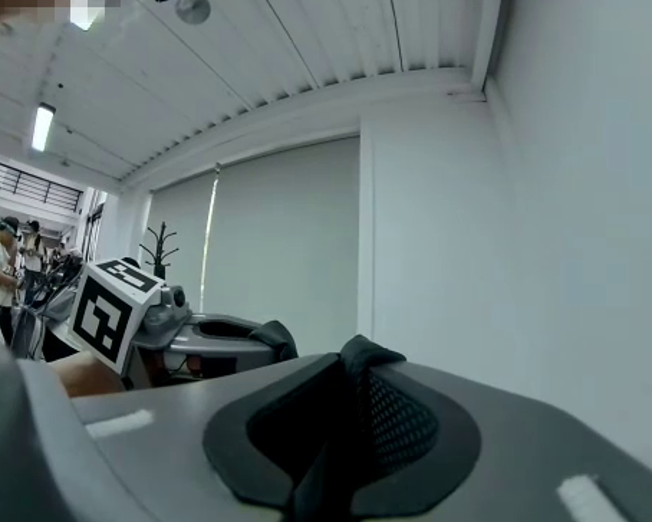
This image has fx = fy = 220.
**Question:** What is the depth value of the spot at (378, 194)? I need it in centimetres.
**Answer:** about 146.8 centimetres

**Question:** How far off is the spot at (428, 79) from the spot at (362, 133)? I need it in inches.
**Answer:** about 28.3 inches

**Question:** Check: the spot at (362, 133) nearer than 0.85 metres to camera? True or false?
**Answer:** false

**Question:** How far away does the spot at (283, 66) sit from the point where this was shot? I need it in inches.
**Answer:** about 57.4 inches

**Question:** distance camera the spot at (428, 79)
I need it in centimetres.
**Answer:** about 129.6 centimetres

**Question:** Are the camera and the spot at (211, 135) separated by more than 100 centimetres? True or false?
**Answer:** true

